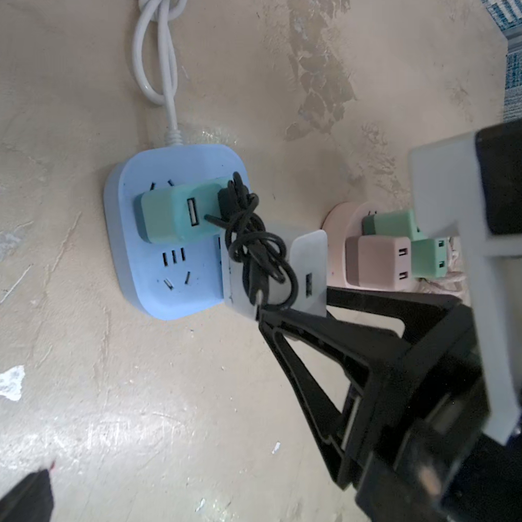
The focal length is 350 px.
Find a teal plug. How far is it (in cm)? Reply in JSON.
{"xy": [177, 206], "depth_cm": 19.6}
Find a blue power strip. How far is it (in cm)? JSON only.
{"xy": [169, 278], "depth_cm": 22.2}
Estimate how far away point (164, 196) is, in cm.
19.9
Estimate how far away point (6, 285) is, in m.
0.189
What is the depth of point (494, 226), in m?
0.098
